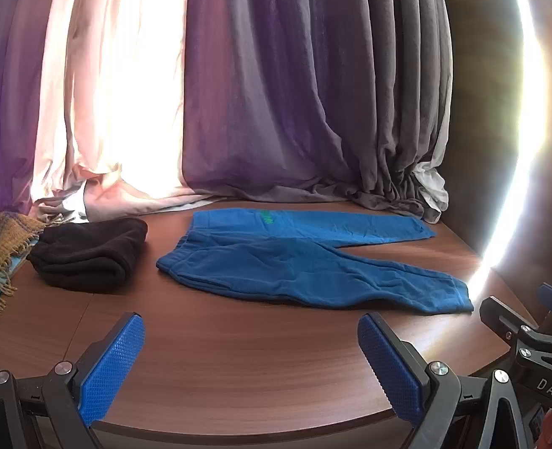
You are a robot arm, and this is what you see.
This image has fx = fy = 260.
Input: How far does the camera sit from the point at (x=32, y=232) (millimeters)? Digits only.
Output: 486
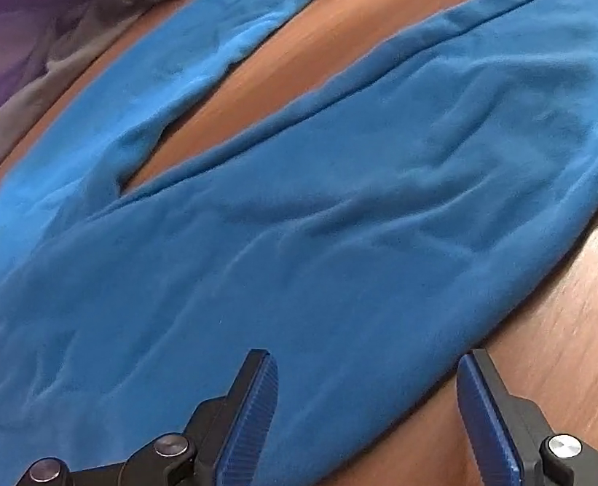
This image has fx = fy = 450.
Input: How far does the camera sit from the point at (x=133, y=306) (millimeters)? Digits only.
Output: 195
